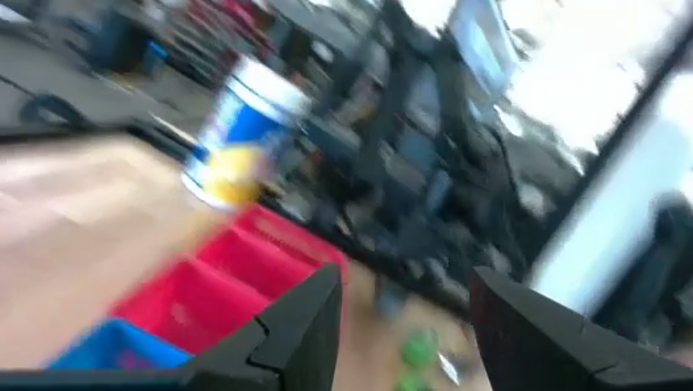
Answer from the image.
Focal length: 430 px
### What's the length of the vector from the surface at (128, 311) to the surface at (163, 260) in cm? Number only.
10.7

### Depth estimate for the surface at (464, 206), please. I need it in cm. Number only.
57.5

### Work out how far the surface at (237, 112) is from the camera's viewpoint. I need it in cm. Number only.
54.1

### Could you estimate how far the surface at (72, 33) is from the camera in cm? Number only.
294.6

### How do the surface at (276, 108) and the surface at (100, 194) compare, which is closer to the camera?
surface at (100, 194)

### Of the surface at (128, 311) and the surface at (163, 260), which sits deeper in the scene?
surface at (163, 260)

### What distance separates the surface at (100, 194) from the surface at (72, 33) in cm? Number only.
319.0

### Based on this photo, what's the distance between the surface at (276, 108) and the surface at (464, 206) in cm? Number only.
27.9

